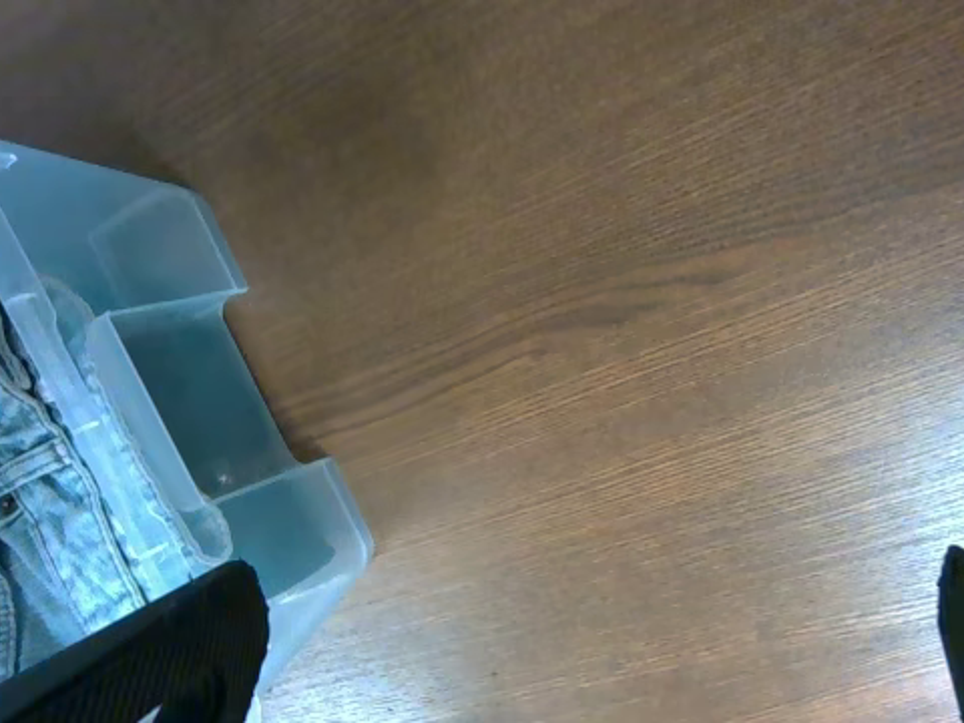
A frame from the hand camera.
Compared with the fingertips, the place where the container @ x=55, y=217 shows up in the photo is higher.
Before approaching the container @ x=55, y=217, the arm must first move 251 mm left and 4 mm up.
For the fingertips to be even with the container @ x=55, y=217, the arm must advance 237 mm.
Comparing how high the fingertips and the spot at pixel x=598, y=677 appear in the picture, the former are higher.
